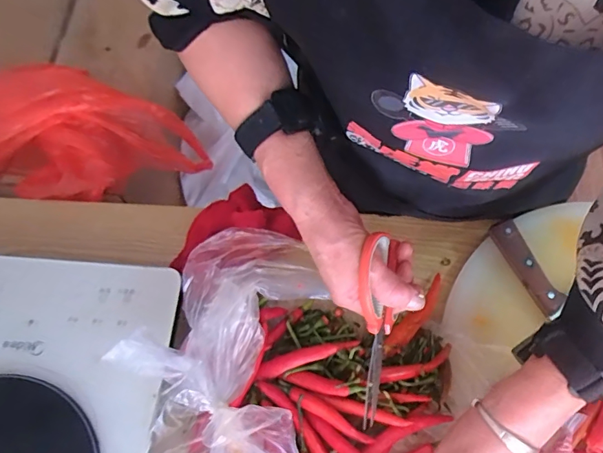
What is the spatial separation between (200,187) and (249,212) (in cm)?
30.3

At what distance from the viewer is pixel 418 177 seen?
0.40 m

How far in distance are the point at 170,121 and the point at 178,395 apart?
433 mm

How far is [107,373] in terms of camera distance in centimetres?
43.9

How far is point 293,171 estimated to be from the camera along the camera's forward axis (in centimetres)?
38.2

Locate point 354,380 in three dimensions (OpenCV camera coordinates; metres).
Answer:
(0.054, 0.155, 0.432)

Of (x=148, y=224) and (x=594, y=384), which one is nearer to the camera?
(x=594, y=384)

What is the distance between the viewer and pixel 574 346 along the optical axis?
0.29 meters

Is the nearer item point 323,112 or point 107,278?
point 323,112

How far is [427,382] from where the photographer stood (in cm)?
43.7

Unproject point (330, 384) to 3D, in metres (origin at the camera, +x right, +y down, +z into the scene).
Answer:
(0.030, 0.161, 0.440)

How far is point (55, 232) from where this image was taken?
583mm

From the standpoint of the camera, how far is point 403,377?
43.2 centimetres

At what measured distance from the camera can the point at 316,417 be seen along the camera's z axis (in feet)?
1.39

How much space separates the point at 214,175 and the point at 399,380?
1.597ft

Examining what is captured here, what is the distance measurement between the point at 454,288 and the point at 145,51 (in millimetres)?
578

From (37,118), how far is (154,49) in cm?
21.2

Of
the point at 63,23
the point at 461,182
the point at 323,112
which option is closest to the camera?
the point at 461,182

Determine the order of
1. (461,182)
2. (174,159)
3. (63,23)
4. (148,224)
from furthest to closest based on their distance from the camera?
1. (63,23)
2. (174,159)
3. (148,224)
4. (461,182)

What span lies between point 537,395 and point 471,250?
23.9 cm

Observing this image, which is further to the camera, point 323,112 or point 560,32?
point 323,112

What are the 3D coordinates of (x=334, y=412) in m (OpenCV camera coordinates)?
(0.033, 0.185, 0.427)

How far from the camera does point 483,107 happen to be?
238 mm
